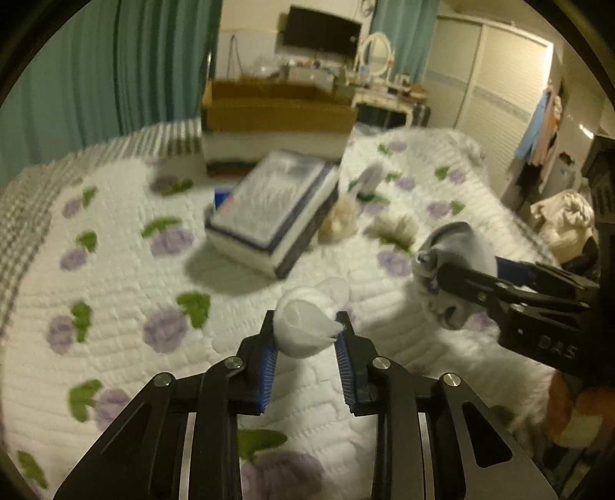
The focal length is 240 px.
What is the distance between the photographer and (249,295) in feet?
0.64

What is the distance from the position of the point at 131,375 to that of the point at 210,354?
0.07 metres

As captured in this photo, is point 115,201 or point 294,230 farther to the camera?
point 115,201

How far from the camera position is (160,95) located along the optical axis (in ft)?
4.59

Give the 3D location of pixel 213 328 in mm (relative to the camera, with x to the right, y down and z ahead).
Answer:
(-71, 54, 169)

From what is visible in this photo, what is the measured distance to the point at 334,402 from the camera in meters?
0.13

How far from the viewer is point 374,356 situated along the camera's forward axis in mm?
82

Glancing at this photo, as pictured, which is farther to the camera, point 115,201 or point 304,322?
point 115,201

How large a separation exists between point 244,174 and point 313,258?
177 mm

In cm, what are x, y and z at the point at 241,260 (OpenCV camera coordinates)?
(-5.6, 0.2, 20.8)

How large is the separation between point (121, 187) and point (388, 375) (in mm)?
380

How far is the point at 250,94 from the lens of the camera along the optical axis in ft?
1.22

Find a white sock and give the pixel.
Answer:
[303, 325]

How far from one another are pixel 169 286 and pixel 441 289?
22.2cm

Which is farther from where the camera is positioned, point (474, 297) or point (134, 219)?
point (134, 219)

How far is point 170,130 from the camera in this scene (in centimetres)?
40.1

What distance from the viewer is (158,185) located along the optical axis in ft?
0.93

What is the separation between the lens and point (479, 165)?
0.41 metres
